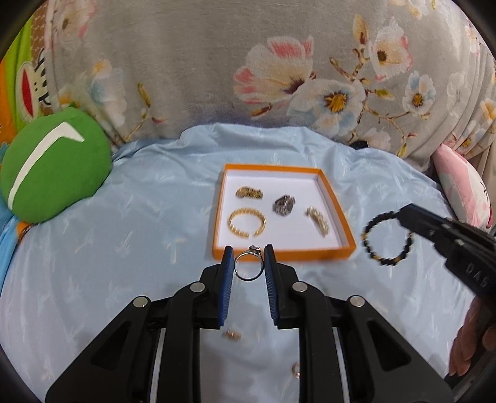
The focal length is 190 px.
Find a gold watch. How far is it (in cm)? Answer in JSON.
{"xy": [250, 193], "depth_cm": 35.1}
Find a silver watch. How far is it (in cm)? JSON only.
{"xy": [284, 205], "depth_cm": 32.4}
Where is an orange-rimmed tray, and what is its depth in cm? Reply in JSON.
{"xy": [335, 206], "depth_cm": 31.9}
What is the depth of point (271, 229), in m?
0.30
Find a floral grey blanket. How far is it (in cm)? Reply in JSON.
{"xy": [248, 62], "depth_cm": 33.0}
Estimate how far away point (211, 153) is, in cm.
43.7
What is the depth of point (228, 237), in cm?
28.4
